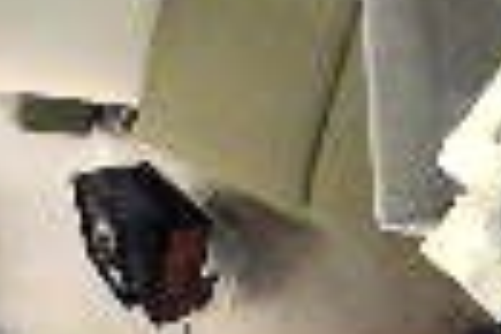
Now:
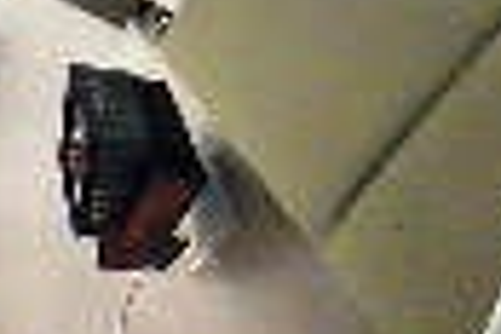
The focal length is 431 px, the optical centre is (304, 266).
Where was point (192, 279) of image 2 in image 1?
[232, 306]
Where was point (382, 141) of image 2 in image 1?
[312, 129]
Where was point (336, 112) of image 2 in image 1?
[277, 124]
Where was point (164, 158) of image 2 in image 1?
[171, 218]
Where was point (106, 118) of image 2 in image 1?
[116, 204]
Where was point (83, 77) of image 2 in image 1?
[85, 180]
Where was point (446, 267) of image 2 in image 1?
hidden
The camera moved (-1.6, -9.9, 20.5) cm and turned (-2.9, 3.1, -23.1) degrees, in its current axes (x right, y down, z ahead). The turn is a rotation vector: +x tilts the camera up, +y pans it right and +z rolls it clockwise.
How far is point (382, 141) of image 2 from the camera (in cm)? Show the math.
Same point in image 1: (312, 129)
Lens distortion: small
With the camera's turn undone = (312, 129) rotated by (2.9, -3.1, 23.1) degrees = (347, 115)
Parallax in x = 347 − 382 = -35 px
Pixels from centre = 347 − 304 = 43 px
Depth = (focal length × move right − pixels from centre × move ahead) / parallax = (431 × (-1.6) − 43 × 20.5) / (-35) = (-689.6 − 881.5) / (-35) = -1571.1 / (-35) = 44.9 cm
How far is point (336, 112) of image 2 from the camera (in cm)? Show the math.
Same point in image 1: (277, 124)
Lens distortion: too large to triangulate
Estimated depth ≈ 49.8 cm
